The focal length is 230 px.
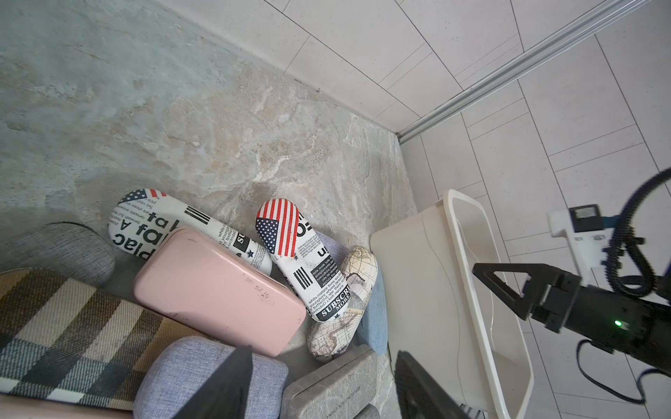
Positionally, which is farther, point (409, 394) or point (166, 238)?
point (166, 238)

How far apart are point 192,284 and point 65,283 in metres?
0.077

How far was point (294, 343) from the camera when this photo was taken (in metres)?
0.305

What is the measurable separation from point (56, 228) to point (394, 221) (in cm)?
53.5

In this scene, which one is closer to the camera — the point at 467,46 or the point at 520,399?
the point at 520,399

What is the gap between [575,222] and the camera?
0.300 m

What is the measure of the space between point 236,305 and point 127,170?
16.6cm

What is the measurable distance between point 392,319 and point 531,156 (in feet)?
1.609

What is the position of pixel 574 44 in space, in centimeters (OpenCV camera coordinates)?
(52.4, -34.6, 49.4)

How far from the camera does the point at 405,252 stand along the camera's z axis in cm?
40.7

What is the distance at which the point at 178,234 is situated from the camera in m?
0.201

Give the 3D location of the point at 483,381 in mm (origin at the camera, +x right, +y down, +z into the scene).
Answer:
(195, 186, 287)

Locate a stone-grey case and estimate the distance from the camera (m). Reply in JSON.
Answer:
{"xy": [326, 385], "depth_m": 0.261}

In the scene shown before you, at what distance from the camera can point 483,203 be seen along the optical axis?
61.0cm

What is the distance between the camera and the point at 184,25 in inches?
12.50

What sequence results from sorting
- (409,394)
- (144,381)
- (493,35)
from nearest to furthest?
1. (409,394)
2. (144,381)
3. (493,35)

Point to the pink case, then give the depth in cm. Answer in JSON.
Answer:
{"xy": [217, 294], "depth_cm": 21.8}

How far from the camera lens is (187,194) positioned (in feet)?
0.868

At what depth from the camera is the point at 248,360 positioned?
86 millimetres
